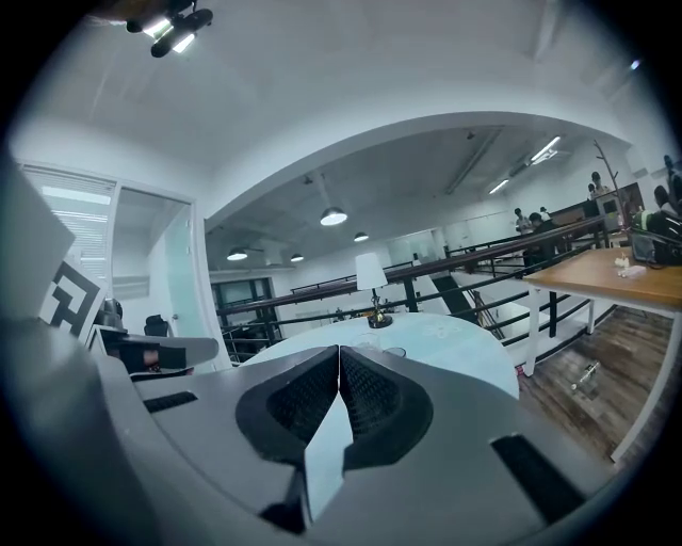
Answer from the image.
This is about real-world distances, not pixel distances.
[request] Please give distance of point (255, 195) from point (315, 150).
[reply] About 2.7ft apart.
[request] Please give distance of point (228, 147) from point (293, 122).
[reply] About 3.5ft apart.
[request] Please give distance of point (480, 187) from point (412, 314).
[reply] About 19.9ft apart.
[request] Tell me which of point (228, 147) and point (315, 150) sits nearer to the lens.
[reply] That would be point (315, 150).
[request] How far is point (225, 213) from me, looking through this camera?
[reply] About 5.5ft.
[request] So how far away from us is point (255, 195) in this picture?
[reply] Somewhere near 5.1ft.
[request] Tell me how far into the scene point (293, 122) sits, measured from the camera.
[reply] Around 4.2ft.
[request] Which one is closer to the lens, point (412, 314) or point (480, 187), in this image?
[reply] That would be point (412, 314).
